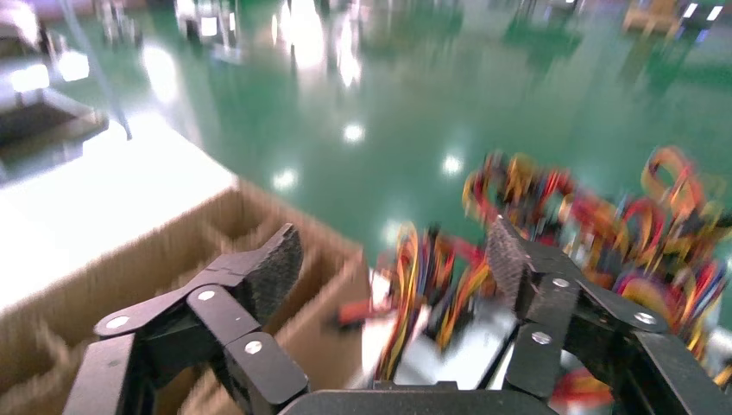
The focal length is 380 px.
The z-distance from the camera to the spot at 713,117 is 263 centimeters.
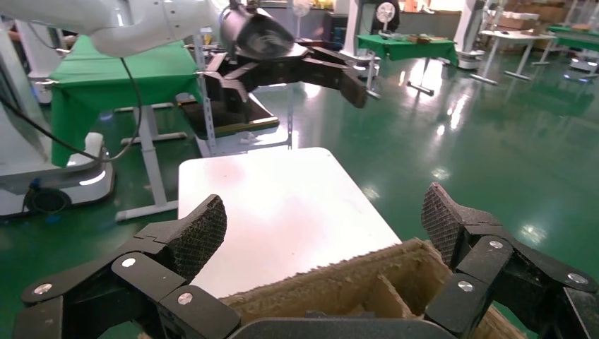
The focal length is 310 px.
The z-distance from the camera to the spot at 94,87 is 124 centimeters.
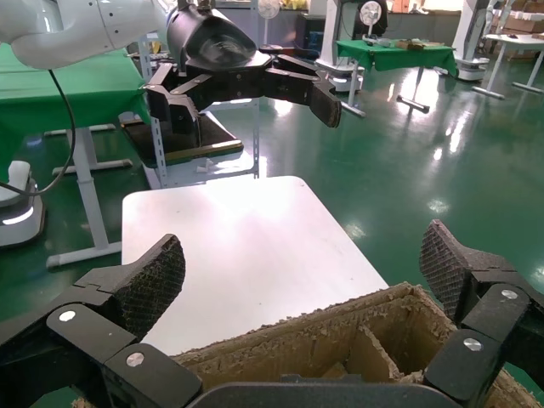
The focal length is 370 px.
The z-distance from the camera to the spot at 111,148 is 278 centimeters.
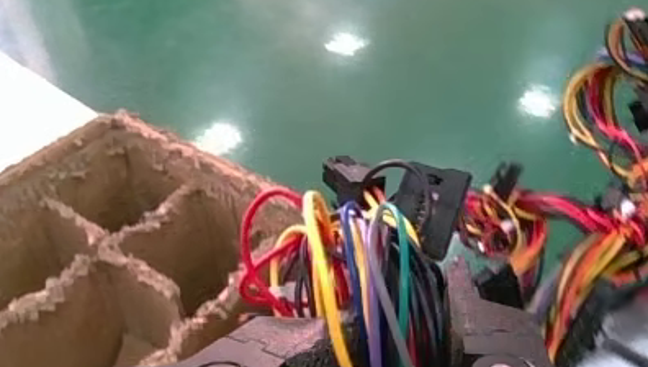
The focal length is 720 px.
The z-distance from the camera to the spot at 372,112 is 220 centimeters.
